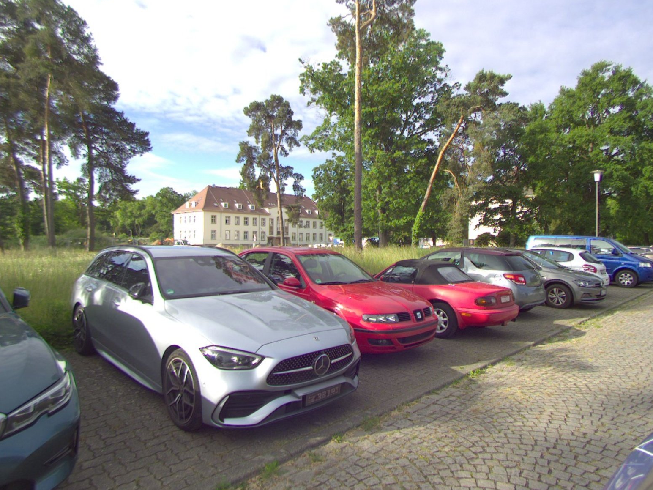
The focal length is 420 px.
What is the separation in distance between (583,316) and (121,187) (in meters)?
44.7

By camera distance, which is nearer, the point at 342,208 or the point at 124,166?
the point at 124,166

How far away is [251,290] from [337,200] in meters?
71.2

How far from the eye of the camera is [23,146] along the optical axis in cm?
4550

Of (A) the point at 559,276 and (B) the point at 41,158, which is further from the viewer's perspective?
(B) the point at 41,158

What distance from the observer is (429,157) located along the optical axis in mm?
54454

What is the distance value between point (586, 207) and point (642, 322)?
58.0 m

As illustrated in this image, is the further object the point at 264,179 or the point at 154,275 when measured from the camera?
the point at 264,179

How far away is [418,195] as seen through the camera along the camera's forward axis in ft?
159

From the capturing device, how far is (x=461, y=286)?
6.97 meters

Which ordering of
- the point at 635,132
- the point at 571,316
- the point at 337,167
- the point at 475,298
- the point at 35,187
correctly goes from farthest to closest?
the point at 337,167 → the point at 635,132 → the point at 35,187 → the point at 571,316 → the point at 475,298

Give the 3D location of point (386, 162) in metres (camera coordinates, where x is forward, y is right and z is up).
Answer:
(51.16, 7.25, 9.61)

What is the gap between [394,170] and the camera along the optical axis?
1968 inches

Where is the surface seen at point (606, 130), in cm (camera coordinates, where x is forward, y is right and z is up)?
(5747, 3746, 1470)

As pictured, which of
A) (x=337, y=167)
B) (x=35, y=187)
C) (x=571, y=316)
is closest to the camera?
(x=571, y=316)

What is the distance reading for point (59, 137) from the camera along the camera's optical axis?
3741cm

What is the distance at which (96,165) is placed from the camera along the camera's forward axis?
4011 cm

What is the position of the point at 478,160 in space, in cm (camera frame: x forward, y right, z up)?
(4418, 1575, 844)

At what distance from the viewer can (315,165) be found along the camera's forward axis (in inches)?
3061

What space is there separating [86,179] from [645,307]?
151 ft

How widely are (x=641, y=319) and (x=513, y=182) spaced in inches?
1845

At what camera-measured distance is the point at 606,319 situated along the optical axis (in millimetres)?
9188

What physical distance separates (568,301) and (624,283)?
826 cm
